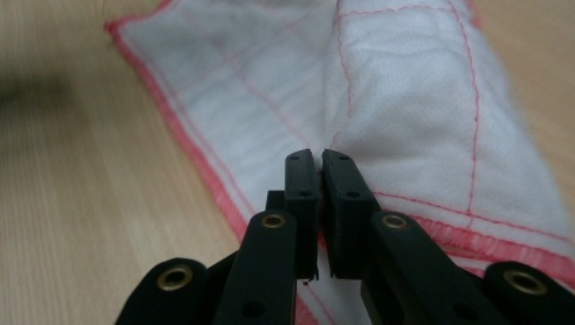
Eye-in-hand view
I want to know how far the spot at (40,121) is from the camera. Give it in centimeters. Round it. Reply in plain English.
From where the picture was taken, the spot at (40,121) is about 17 centimeters away.
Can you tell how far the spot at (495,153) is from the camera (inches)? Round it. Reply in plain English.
Measured from the camera, the spot at (495,153) is 4 inches away.
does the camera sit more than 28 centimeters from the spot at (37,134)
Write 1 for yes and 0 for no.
0
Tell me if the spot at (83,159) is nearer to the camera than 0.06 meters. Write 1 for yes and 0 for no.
0
